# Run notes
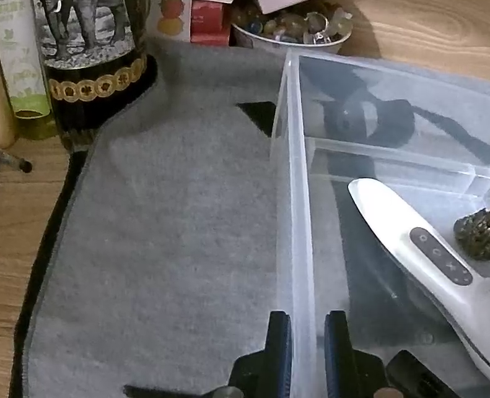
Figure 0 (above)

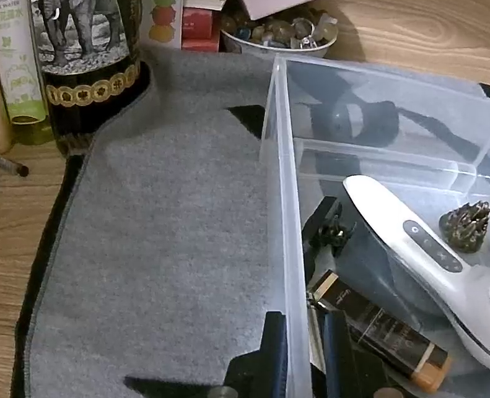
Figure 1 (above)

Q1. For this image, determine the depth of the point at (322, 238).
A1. From the viewpoint of this photo, the point at (322, 238) is 201 mm away.

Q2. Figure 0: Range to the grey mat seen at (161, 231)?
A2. From the look of it, the grey mat seen at (161, 231) is 202 mm from the camera.

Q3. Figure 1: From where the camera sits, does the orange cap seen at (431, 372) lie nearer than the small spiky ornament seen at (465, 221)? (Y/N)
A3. Y.

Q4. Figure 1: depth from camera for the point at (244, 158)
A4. The camera sees the point at (244, 158) at a depth of 250 mm.

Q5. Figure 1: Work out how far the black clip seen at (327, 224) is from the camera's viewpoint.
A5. The black clip seen at (327, 224) has a depth from the camera of 205 mm.

